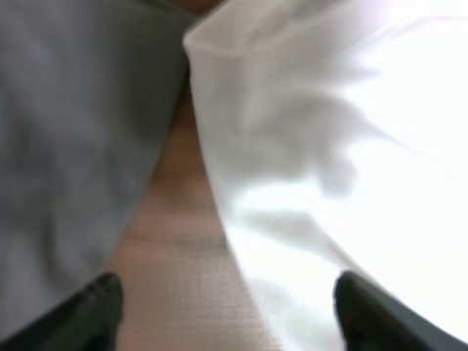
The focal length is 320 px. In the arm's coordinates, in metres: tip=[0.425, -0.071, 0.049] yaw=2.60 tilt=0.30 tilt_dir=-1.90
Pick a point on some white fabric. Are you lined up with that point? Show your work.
White fabric: pixel (367, 105)
Going straight down, the gripper lands at: (234, 229)
Error right in the picture ≈ 0.056 m
Error up in the picture ≈ 0.057 m
Picture right, in the arm's axes = (cos(yaw), sin(yaw)) = (cos(2.60), sin(2.60)) = (-0.857, 0.516)
Picture up, in the arm's axes = (-sin(yaw), cos(yaw)) = (-0.516, -0.857)
Move = error right · picture right + error up · picture up = 0.056 · (-0.857, 0.516) + 0.057 · (-0.516, -0.857) = (-0.077, -0.020) m
New position = tip + move = (0.425, -0.071) + (-0.077, -0.020) = (0.348, -0.091) m
Distance to move = √((-0.077)² + (-0.020)²) = 0.080 m
Lined up (within 0.02 m)? 0.080 ≥ 0.02, so no
